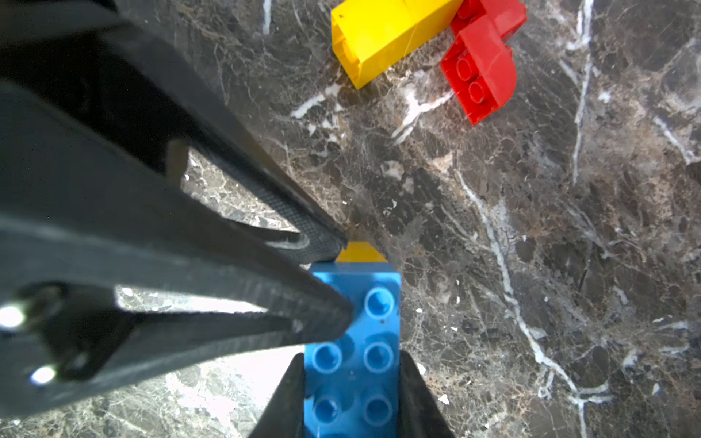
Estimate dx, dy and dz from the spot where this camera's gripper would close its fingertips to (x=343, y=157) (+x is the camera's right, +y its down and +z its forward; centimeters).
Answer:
(-0.3, -9.5, 7.8)

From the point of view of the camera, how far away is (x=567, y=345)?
0.606 ft

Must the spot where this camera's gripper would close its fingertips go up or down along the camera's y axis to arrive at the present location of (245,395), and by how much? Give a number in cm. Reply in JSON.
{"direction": "down", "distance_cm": 6.4}

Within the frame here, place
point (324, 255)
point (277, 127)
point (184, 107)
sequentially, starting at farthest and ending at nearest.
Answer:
point (277, 127) > point (324, 255) > point (184, 107)

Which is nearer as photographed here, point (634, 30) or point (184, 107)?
point (184, 107)

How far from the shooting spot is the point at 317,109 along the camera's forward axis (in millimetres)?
171

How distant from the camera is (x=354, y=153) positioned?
0.174 m

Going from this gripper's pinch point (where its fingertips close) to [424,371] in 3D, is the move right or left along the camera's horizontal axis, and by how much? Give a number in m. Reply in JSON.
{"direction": "right", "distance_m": 0.057}

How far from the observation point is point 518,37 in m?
0.174

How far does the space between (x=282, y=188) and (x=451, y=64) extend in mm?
155

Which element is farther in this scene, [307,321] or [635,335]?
[635,335]

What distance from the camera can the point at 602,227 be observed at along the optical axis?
18.2 cm

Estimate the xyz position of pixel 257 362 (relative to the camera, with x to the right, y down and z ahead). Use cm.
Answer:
(-6.4, 9.3, 17.7)

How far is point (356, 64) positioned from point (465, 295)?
0.539ft

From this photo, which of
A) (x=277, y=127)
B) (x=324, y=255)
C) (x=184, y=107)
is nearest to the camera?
(x=184, y=107)

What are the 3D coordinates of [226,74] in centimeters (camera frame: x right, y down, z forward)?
(-8.3, -9.6, 16.8)

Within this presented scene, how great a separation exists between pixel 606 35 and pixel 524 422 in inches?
10.71

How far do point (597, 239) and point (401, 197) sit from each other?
150 mm

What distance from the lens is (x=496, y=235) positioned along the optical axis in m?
0.179

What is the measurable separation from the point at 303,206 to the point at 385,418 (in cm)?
7.0

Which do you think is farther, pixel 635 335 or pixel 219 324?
pixel 635 335

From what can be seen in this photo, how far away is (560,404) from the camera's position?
18.7 centimetres

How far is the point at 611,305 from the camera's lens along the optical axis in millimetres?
185

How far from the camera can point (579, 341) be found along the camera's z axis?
185 mm

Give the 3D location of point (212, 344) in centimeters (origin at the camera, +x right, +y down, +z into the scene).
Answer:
(-3.5, 2.9, 6.5)

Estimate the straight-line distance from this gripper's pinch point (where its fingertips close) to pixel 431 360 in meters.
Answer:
0.114

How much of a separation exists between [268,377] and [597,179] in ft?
0.904
